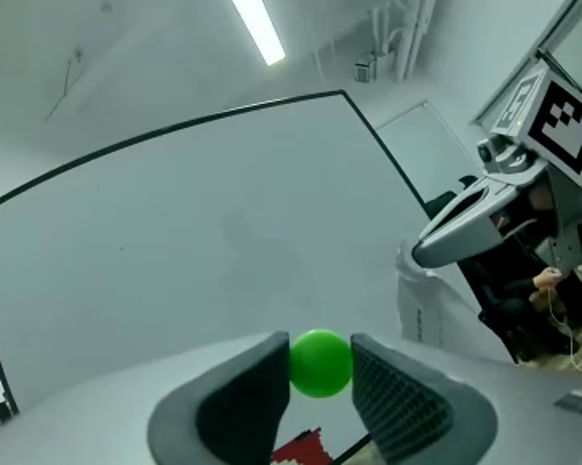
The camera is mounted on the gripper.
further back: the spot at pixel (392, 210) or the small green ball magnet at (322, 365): the spot at pixel (392, 210)
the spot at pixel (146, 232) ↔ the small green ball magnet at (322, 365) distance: 48.4 cm
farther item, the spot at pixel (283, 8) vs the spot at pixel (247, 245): the spot at pixel (283, 8)
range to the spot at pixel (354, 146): 66.8 cm
